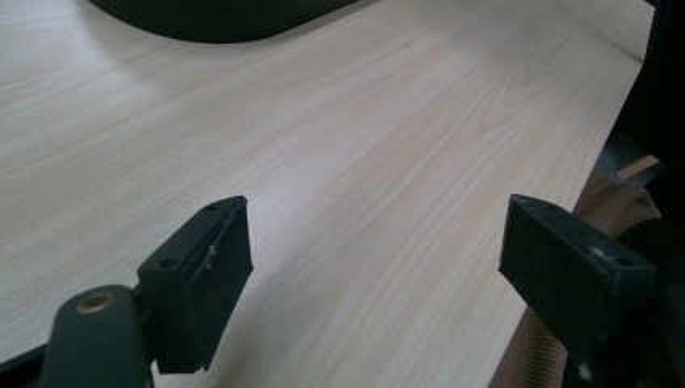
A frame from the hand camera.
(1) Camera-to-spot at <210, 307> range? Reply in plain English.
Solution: 0.074 m or so.
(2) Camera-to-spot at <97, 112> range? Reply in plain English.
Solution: 0.157 m or so.
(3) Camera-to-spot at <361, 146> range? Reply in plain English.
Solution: 0.190 m or so.
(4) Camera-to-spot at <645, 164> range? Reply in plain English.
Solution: 1.393 m or so.
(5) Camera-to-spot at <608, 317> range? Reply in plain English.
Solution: 0.064 m or so.
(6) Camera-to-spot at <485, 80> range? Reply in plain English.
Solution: 0.256 m or so.
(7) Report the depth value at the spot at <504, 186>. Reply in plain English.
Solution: About 0.207 m from the camera.
